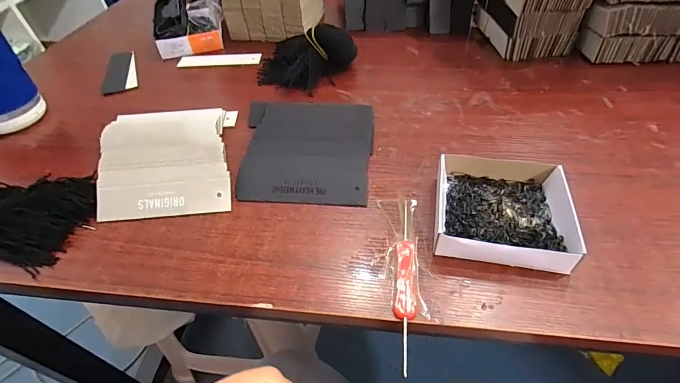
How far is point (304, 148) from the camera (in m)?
0.38
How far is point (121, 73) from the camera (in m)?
0.55
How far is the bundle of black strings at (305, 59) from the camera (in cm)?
49.3
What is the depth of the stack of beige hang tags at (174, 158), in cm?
38.0
